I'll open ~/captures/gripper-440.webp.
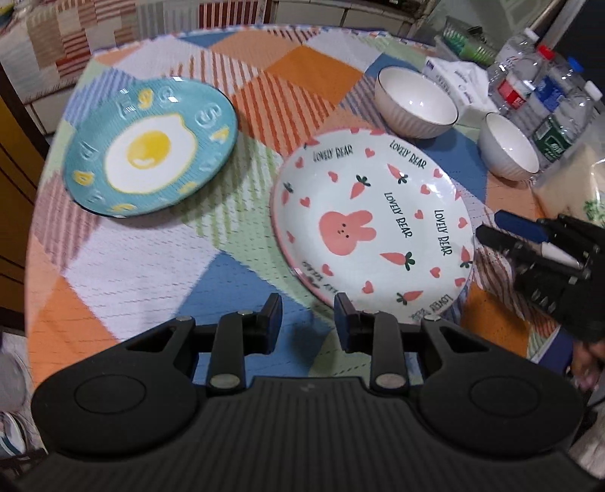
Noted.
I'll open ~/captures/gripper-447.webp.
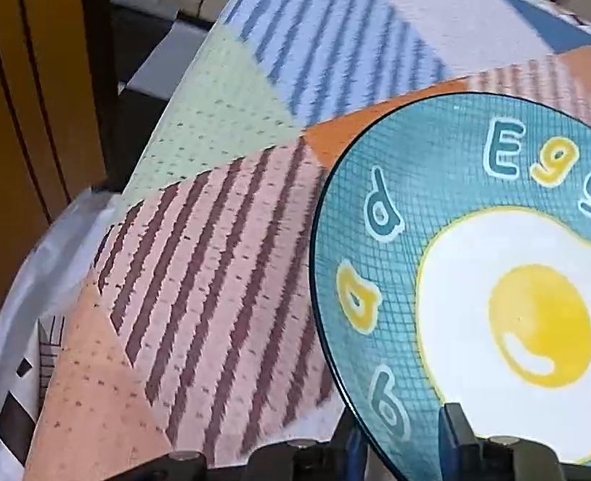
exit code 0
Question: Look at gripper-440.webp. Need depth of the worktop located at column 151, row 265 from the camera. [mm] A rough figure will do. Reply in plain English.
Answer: Maybe 220 mm.

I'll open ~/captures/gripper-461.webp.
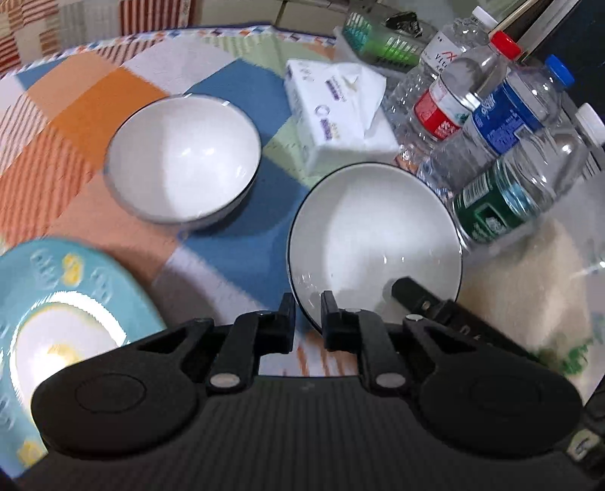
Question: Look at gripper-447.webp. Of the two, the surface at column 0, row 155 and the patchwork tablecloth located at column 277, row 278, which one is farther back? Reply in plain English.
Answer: It would be the surface at column 0, row 155.

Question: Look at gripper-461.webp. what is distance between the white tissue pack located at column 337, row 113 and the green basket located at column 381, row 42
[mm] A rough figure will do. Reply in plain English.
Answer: 150 mm

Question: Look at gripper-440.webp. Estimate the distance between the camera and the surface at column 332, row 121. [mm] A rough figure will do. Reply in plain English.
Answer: Maybe 335 mm.

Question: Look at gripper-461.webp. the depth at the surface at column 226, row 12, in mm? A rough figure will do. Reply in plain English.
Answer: 825 mm, roughly.

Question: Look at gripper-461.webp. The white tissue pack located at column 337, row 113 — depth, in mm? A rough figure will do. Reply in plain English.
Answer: 249 mm from the camera.

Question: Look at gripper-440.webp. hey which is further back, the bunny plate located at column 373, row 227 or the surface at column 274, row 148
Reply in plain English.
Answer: The surface at column 274, row 148 is the more distant one.

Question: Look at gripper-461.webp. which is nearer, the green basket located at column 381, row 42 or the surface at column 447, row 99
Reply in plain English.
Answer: The surface at column 447, row 99 is nearer the lens.

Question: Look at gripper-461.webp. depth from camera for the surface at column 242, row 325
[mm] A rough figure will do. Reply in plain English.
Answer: Looks like 90 mm.

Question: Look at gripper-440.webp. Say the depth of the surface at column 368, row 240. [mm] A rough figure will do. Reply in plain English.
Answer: That's 250 mm.

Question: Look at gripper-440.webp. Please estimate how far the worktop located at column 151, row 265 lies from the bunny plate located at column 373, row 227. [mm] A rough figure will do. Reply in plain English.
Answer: ~203 mm

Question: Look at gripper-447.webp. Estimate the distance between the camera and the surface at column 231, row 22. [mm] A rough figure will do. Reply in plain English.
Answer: Estimated at 309 mm.

